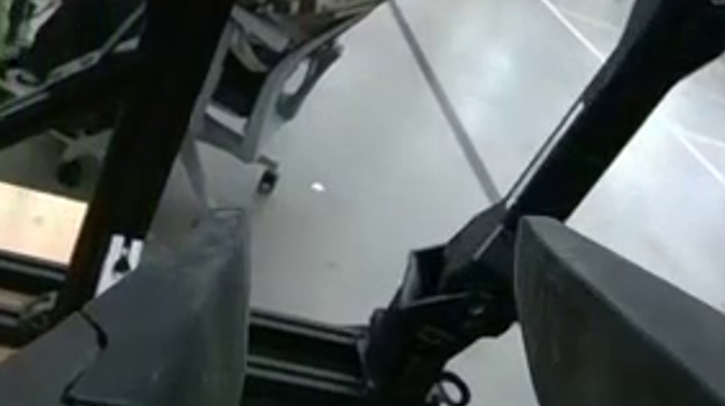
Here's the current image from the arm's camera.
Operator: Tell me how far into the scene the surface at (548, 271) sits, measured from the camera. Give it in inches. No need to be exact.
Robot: 4
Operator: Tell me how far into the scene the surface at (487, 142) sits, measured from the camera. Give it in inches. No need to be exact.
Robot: 139
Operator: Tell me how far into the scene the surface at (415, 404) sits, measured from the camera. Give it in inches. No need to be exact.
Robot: 26
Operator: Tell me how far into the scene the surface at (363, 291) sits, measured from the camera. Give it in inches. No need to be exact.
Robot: 91
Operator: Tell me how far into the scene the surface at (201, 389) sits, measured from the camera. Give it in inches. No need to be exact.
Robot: 3
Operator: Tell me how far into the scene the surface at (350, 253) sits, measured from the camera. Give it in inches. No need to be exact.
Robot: 96
